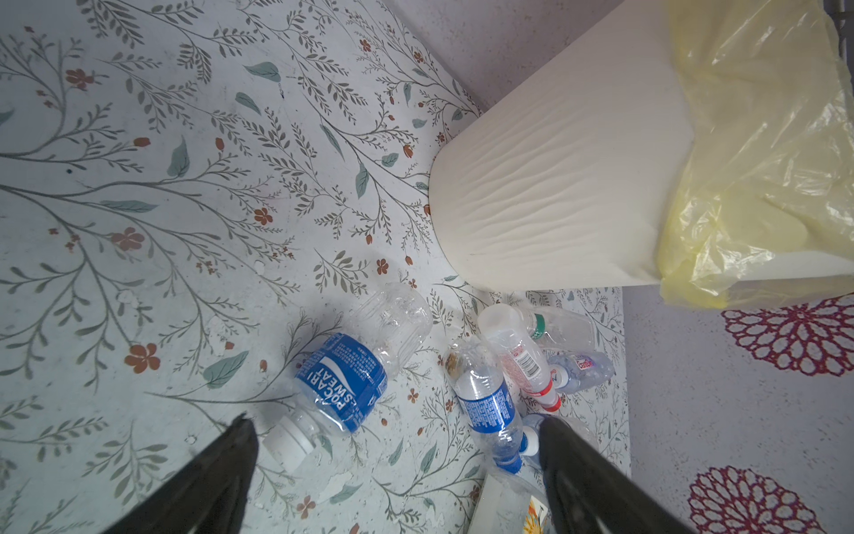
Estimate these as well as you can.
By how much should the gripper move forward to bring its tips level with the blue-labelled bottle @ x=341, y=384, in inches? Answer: Roughly 3.8 inches.
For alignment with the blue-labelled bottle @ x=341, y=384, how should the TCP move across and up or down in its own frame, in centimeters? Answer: Go 4.2 centimeters to the left and 8.3 centimeters down.
